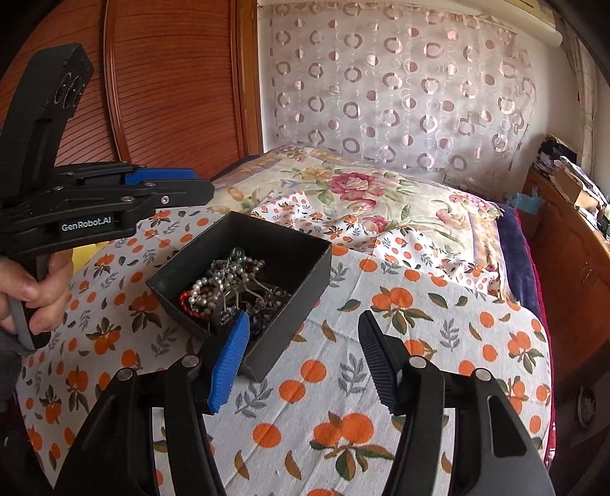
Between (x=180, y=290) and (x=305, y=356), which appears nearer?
(x=305, y=356)

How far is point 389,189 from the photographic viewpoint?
101.1 cm

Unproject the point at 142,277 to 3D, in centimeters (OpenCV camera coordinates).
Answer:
(-21.8, 2.6, 26.1)

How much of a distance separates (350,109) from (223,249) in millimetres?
1907

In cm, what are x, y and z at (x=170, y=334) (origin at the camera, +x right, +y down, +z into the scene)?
(-13.5, 7.8, 20.1)

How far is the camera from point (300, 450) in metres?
0.128

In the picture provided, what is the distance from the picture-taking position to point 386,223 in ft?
2.599

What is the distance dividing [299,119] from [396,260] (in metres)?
1.895

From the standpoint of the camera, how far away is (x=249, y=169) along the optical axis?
107.2 cm

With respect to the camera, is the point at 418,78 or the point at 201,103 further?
the point at 418,78

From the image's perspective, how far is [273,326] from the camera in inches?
6.05

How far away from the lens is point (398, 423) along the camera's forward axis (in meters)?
0.138

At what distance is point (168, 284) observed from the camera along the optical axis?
0.202 m

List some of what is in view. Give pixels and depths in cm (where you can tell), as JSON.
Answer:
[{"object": "wood-panelled wall", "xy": [172, 95], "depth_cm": 69.8}, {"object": "orange-print cloth", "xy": [344, 347], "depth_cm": 19.3}, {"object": "black open box", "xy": [305, 263]}]

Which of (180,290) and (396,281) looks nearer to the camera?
(180,290)

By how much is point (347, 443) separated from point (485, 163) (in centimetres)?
208.7

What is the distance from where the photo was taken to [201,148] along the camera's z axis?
0.977 metres

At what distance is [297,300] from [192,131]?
107.1cm
